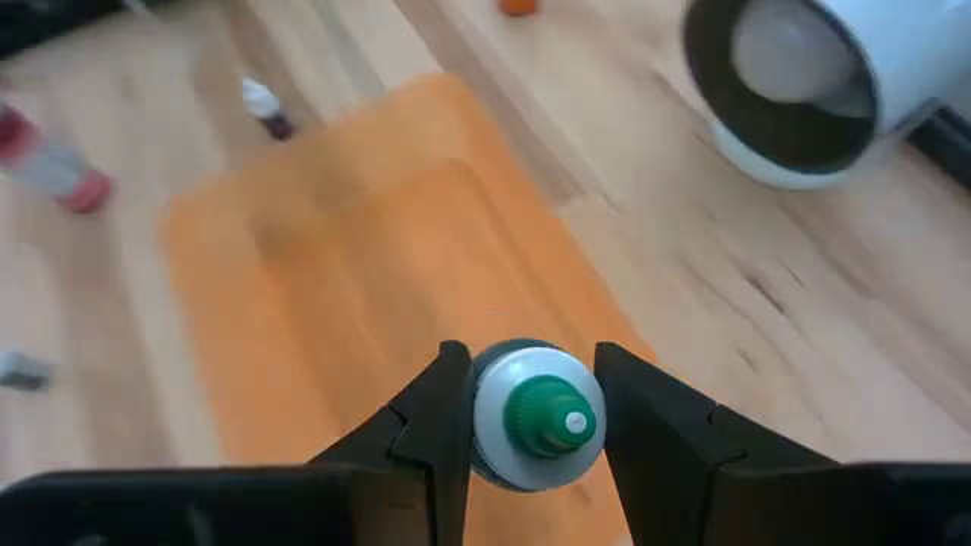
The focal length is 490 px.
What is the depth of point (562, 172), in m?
0.323
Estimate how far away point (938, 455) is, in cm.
24.4
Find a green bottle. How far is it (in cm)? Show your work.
Location: (531, 417)
Edges: (529, 379), (565, 453)
Span in pixels = √((565 - 529)² + (453 - 379)²) = 82 px
True span ≈ 1.4 cm
Depth = focal length · true span / span in pixels = 490 · 1.4 / 82 = 8.4 cm
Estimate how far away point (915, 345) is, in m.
0.265
